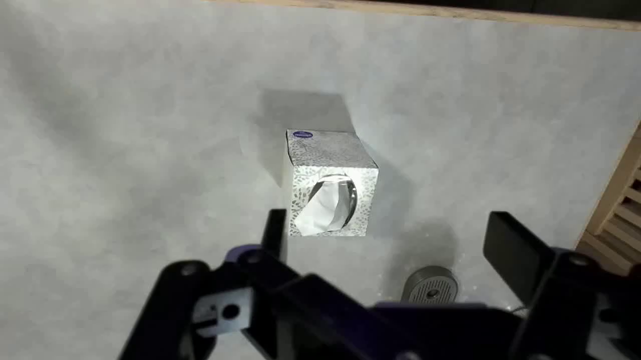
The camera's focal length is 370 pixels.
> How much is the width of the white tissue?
80 millimetres
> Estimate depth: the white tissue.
466 millimetres
